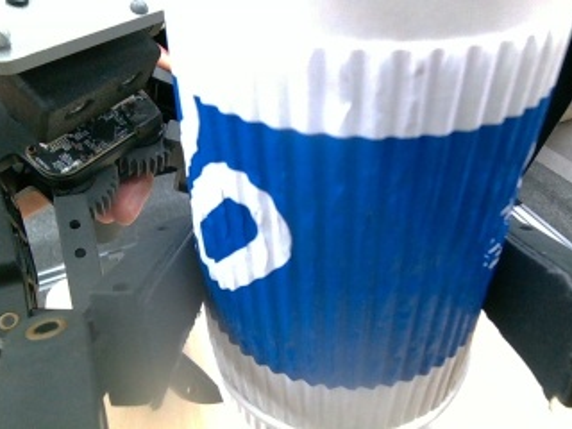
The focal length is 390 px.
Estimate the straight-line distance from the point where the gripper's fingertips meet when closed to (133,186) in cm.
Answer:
10.1

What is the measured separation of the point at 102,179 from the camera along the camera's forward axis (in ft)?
0.500

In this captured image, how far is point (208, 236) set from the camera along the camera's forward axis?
7.1 cm

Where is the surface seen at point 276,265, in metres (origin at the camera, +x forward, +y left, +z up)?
(0.063, 0.002, -0.008)

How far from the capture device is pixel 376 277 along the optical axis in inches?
2.38

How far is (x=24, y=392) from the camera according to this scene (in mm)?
52

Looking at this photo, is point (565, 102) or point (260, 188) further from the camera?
point (565, 102)

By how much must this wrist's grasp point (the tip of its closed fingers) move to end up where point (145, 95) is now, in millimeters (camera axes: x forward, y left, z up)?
(45, 69, 54)

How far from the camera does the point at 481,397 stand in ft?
1.194

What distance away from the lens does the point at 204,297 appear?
0.288 feet

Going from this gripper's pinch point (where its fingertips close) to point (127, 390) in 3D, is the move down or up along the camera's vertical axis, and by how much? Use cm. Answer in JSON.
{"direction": "down", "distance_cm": 2.5}

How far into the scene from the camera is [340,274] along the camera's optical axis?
60mm

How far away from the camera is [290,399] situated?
0.256ft

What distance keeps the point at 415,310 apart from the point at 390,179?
0.026 metres

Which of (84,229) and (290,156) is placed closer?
(290,156)

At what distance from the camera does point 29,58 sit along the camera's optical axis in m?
0.112

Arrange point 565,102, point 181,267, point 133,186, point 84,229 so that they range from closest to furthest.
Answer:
point 181,267 < point 84,229 < point 133,186 < point 565,102

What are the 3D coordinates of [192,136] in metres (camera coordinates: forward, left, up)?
(0.063, 0.015, 0.012)

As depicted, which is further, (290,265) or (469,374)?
(469,374)

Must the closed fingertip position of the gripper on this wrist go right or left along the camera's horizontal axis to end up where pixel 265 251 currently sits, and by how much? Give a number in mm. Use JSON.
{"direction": "left", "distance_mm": 17}

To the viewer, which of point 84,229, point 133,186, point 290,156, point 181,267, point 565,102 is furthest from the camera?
point 565,102

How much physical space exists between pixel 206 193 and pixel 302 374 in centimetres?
3.8

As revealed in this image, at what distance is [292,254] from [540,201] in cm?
174.8

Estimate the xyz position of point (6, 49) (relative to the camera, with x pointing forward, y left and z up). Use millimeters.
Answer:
(108, 76, 45)

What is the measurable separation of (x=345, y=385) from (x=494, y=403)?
0.373 m

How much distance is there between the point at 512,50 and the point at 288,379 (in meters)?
0.066

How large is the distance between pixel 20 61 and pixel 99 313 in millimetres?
86
